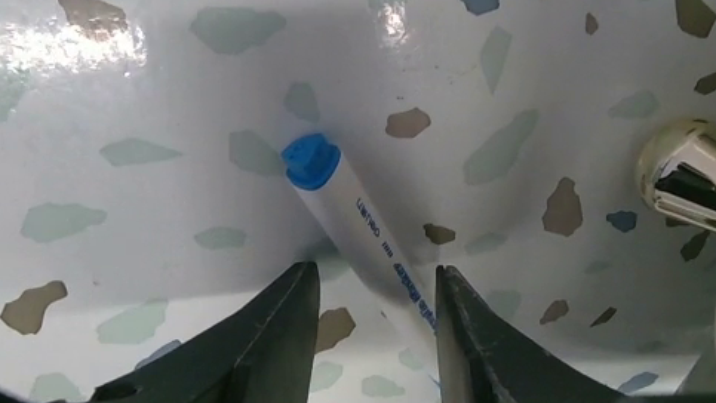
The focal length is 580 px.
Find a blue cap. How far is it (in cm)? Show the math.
Pixel: (310, 157)
Opposite edges: (290, 180), (328, 143)
Span in the image = sqrt((328 - 290)^2 + (180 - 143)^2) = 53 px
True span ≈ 1.2 cm
Distance = focal length * true span / span in the image = 580 * 1.2 / 53 = 13.1 cm
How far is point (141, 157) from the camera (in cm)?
12.1
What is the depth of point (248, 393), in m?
0.08
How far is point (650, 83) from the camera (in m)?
0.14
